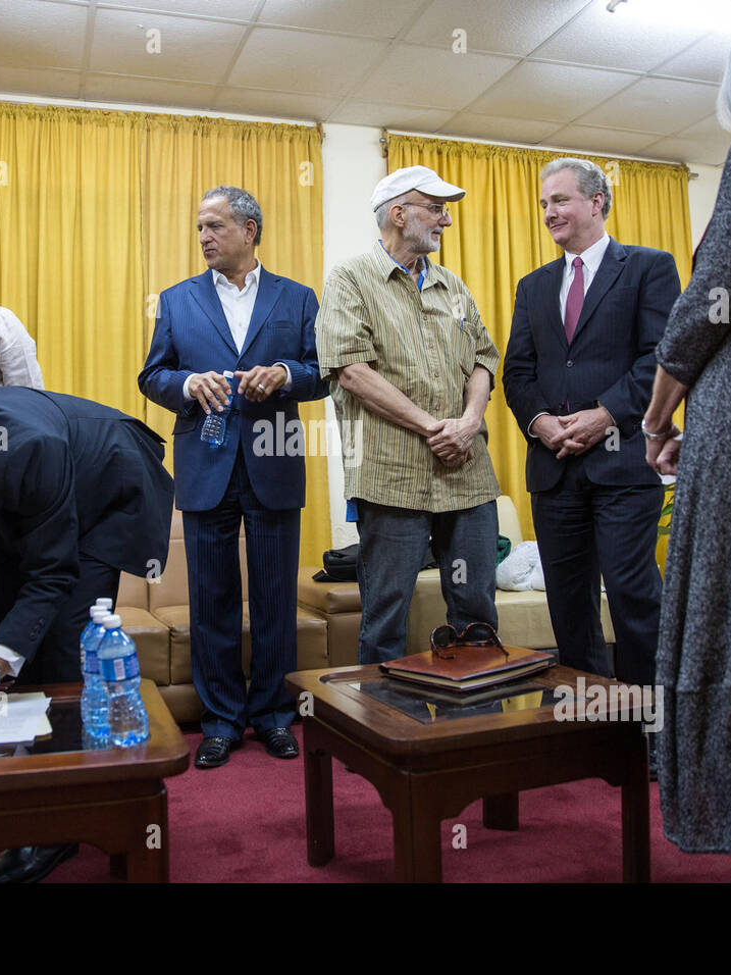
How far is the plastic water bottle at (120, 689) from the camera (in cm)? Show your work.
Edges: (111, 614), (131, 747)
Physical size ≈ 19.2 cm
Size in pixels = √((131 - 111)² + (747 - 614)²) = 134 px
Focal length ≈ 880 px
Distance from the camera = focal length · physical size / size in pixels = 880 · 19.2 / 134 = 126.1 cm
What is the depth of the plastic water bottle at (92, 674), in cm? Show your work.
Edges: (97, 599), (95, 749)
Physical size ≈ 22.0 cm
Size in pixels = √((97 - 95)² + (749 - 599)²) = 150 px
Distance from the camera = focal length · physical size / size in pixels = 880 · 22.0 / 150 = 129.1 cm
